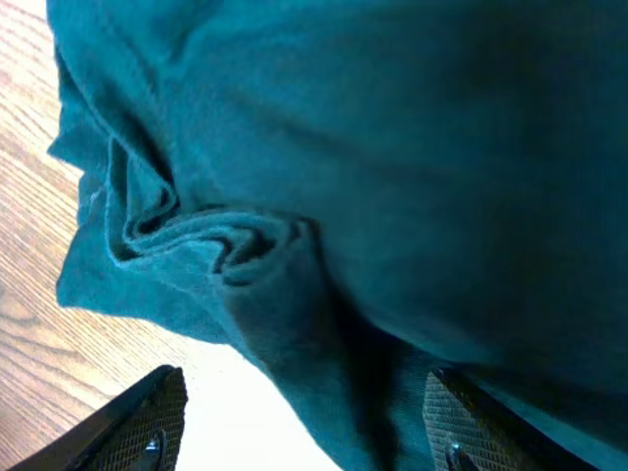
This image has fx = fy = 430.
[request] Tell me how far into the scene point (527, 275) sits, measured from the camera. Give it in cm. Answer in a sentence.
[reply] Looking through the camera, point (527, 275) is about 10 centimeters away.
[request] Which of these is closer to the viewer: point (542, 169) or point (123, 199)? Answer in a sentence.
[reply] The nearer to the camera, of point (542, 169) and point (123, 199), is point (542, 169).
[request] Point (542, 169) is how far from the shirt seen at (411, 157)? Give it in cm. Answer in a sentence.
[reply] The actual distance between the shirt seen at (411, 157) and point (542, 169) is close to 3 centimeters.
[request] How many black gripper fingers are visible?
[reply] Two
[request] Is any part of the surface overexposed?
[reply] Yes, near the bottom left
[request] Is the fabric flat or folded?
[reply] Folded and rumpled
